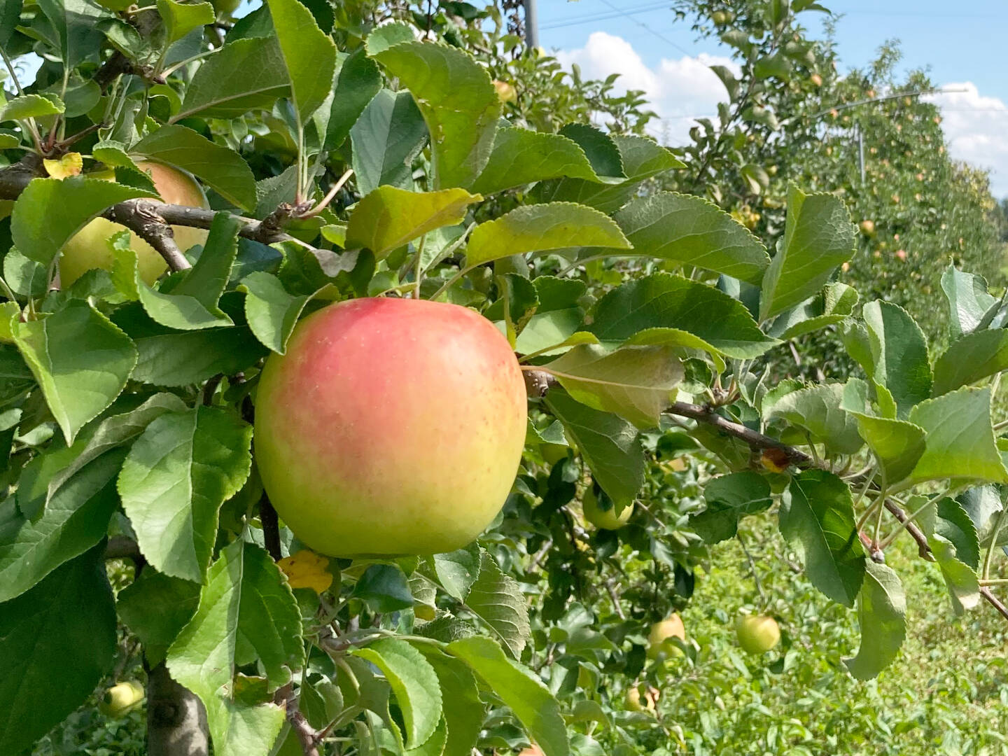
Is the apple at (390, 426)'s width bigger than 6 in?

no

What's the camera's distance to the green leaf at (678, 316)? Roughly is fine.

Seen from the camera, the green leaf at (678, 316) lies at a depth of 19 in.

